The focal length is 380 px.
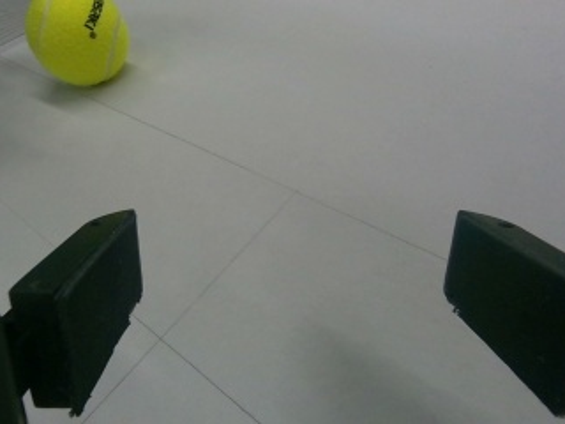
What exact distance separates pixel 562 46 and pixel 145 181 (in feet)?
0.913

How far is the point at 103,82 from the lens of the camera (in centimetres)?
27.9

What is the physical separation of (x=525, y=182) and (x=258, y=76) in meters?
0.174

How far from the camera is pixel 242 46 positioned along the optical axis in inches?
11.77

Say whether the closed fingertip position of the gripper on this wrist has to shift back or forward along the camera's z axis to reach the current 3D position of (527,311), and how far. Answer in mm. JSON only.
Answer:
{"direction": "back", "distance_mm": 35}

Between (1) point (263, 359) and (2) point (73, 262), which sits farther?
(1) point (263, 359)

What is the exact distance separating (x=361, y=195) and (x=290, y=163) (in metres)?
0.042

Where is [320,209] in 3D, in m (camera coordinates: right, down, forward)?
(0.018, -0.001, 0.185)

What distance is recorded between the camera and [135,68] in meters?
0.291

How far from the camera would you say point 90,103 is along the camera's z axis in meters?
0.262

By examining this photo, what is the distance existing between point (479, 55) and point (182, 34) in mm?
231

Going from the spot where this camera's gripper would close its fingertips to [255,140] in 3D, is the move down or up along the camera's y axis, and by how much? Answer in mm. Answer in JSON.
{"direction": "up", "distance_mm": 50}

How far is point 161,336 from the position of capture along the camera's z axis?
0.148 m

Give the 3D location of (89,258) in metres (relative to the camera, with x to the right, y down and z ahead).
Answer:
(-0.037, 0.009, 0.071)

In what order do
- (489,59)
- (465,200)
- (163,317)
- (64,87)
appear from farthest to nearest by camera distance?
(64,87)
(489,59)
(465,200)
(163,317)

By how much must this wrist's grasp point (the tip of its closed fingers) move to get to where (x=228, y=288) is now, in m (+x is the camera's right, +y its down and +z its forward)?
(-0.024, 0.024, 0.047)

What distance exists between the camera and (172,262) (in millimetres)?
170

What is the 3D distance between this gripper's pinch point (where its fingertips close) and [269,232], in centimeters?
6.6

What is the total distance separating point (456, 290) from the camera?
3.87 inches

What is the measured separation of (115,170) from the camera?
0.703 feet

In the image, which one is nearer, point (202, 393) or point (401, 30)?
point (202, 393)

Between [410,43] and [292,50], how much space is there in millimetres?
85

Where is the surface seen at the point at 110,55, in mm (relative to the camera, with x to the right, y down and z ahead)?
(-119, -107, 255)

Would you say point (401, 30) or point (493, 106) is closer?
point (493, 106)

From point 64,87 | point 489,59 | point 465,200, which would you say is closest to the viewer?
point 465,200

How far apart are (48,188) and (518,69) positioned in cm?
29.3

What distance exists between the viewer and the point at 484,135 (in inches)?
8.34
